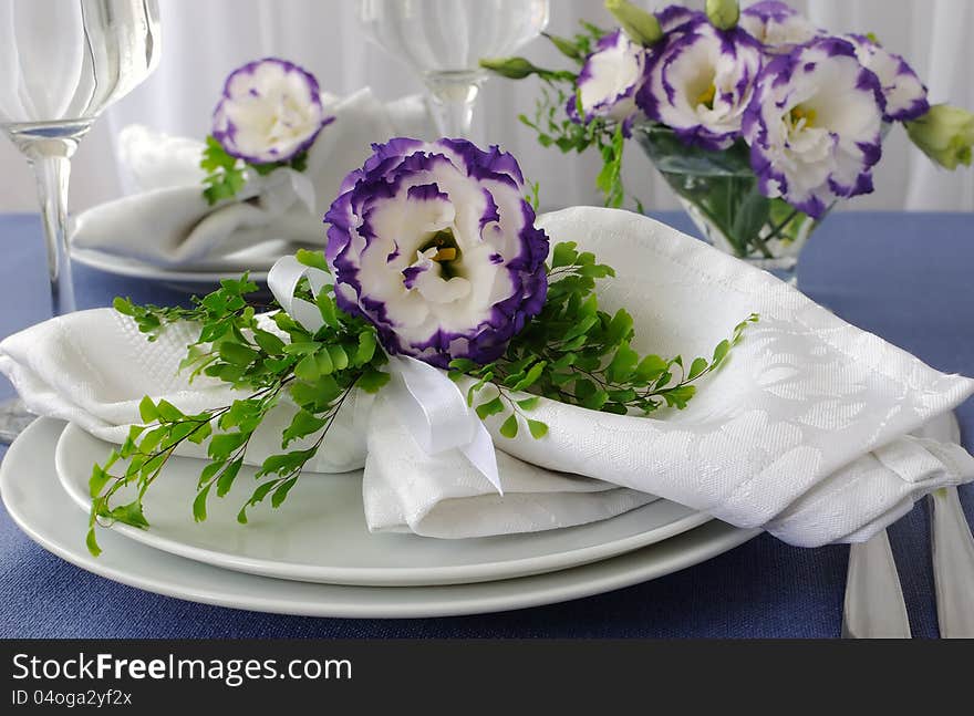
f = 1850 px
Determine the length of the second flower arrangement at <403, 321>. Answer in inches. About 9.4 inches, I think.
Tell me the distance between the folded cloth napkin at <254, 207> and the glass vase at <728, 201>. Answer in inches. Close to 10.5 inches.
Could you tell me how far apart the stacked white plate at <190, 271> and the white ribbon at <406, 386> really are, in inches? 14.1 inches or so.
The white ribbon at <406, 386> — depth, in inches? It's roughly 25.9 inches from the lens.
